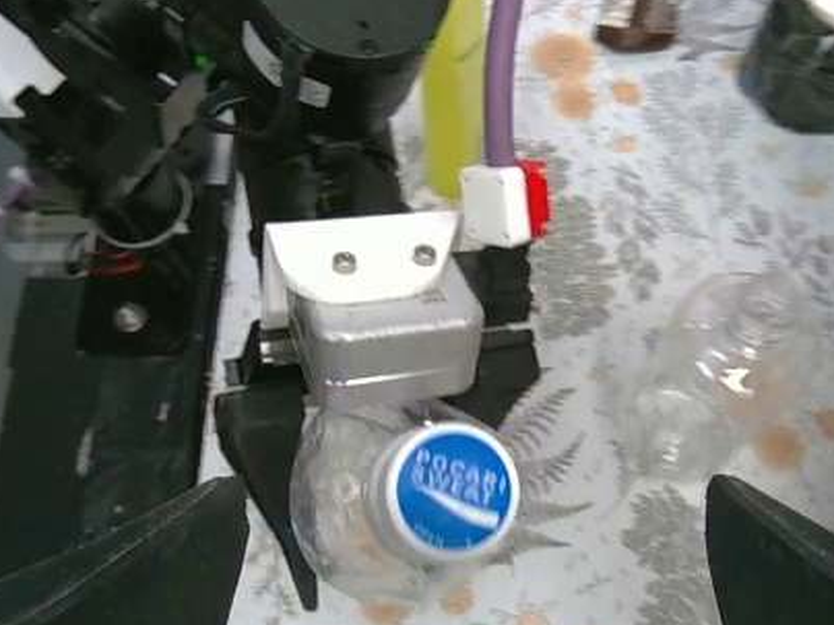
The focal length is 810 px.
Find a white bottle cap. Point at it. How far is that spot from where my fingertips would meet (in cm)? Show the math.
Where the fingertips would meet: at (474, 497), depth: about 14.9 cm
White bottle cap: at (442, 487), depth: about 16.7 cm
Forward = object depth - fingertip depth = 16.7 - 14.9 = 1.8 cm
Right of the fingertips: about -0.7 cm
Down from the fingertips: about 0.0 cm
Total distance = sqrt(forward^2 + right^2 + down^2) = sqrt(1.8^2 + (-0.7)^2 + 0.0^2) = 1.9 cm
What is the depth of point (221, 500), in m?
0.14
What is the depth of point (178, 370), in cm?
51.1
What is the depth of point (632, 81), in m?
0.58
